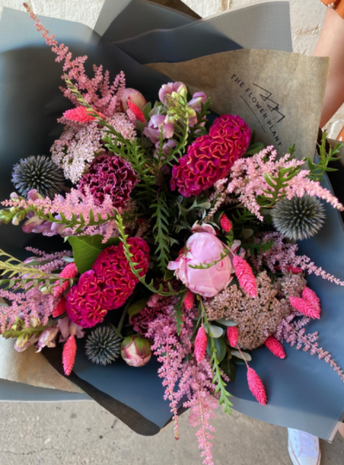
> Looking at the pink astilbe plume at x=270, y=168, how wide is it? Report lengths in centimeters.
6.9 centimeters or so.
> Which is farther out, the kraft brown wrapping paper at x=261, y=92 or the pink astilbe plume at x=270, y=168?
The kraft brown wrapping paper sits farther back.
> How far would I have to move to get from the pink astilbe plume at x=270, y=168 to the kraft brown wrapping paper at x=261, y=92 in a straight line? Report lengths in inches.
Close to 5.1 inches.
